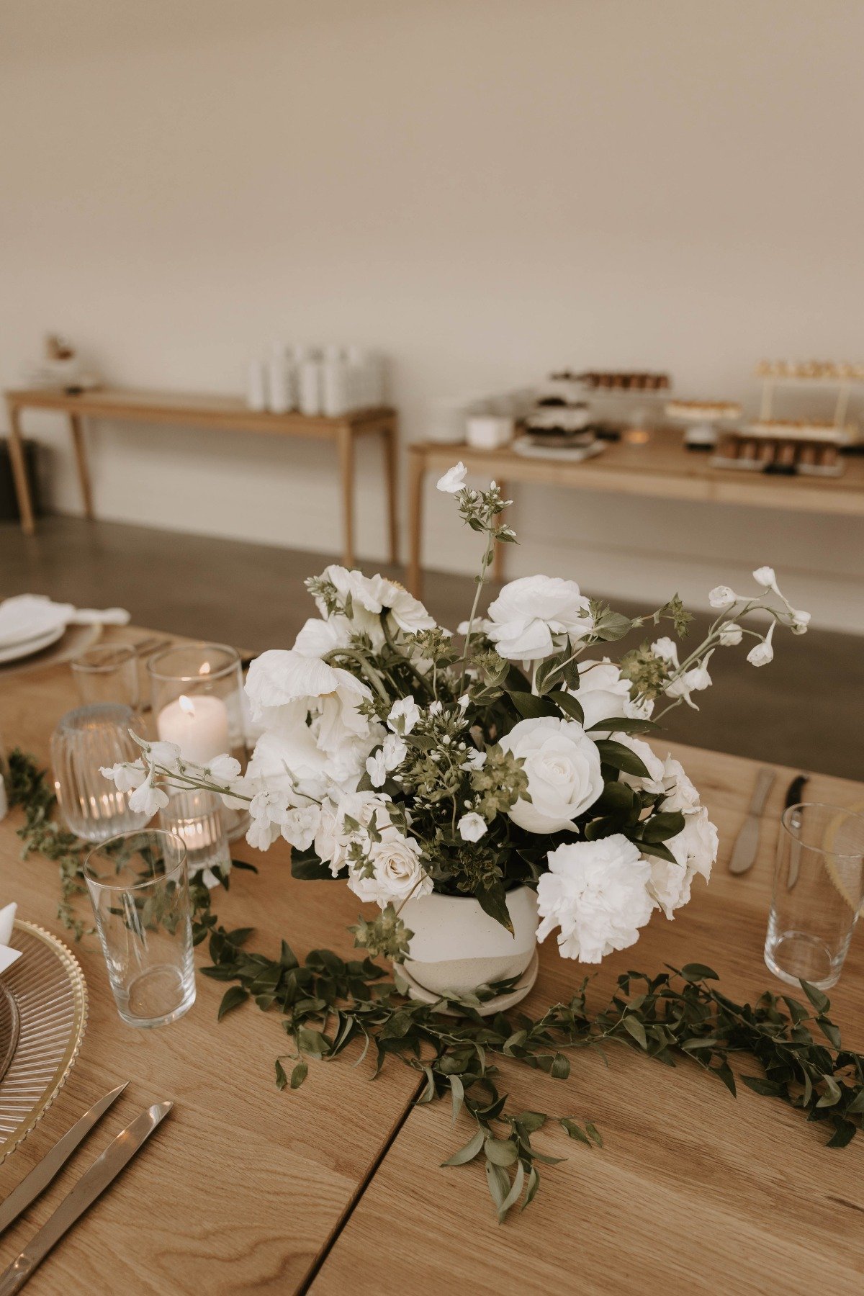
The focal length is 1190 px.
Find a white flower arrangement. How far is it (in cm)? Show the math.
Pixel: (477, 749)
Edge pixels: (104, 770), (803, 630)
Size in pixels = sqrt((803 - 104)^2 + (770 - 630)^2) = 713 px
Actual size: about 47.8 cm
Depth = focal length * actual size / size in pixels = 1190 * 47.8 / 713 = 79.8 cm
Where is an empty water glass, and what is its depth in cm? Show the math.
Pixel: (144, 923)
Edge pixels: (134, 832), (157, 1024)
Size in pixels = sqrt((157 - 134)^2 + (1024 - 832)^2) = 193 px
Actual size: about 14.1 cm
Depth = focal length * actual size / size in pixels = 1190 * 14.1 / 193 = 86.9 cm
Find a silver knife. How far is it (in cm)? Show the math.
Pixel: (752, 824)
Edge pixels: (737, 873), (768, 769)
Size in pixels = sqrt((768 - 737)^2 + (873 - 769)^2) = 109 px
Actual size: about 10.0 cm
Depth = focal length * actual size / size in pixels = 1190 * 10.0 / 109 = 109.2 cm
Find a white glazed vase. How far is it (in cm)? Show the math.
Pixel: (468, 941)
Edge pixels: (410, 949), (536, 932)
Size in pixels = sqrt((536 - 410)^2 + (949 - 932)^2) = 127 px
Actual size: about 9.0 cm
Depth = focal length * actual size / size in pixels = 1190 * 9.0 / 127 = 84.3 cm
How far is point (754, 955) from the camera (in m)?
0.949
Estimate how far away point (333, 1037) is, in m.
0.866
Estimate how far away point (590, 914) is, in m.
0.730
